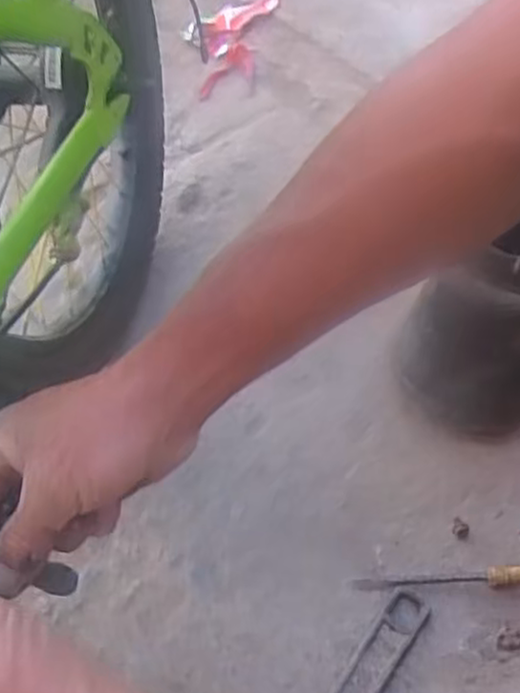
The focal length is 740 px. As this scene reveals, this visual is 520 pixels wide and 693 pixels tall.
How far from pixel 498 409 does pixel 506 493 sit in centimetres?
6.9

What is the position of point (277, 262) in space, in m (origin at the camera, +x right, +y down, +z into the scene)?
(0.009, -0.037, 0.338)

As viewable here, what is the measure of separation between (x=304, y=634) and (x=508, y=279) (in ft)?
0.955

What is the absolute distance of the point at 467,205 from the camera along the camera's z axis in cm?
32.2

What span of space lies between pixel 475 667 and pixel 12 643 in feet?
1.142

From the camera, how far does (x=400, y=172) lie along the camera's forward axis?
0.318 m

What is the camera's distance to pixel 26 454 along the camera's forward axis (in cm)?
36.1

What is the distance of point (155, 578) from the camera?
55.6 centimetres

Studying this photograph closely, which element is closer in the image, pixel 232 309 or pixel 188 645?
pixel 232 309

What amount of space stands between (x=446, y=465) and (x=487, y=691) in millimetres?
179

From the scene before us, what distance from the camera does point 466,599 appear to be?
52.8cm

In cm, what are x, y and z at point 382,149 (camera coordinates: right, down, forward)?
(5.4, -8.4, 32.3)

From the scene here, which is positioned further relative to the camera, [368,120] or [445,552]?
[445,552]

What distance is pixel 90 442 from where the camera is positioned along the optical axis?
35.1 centimetres

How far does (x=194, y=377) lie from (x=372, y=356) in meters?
0.338

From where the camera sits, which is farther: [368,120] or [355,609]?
[355,609]

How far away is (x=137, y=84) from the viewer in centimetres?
69.8

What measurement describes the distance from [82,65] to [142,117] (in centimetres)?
23.3

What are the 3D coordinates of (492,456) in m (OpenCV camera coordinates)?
(0.196, 0.093, 0.601)

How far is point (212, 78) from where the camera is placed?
35.99 inches

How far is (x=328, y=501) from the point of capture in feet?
1.938
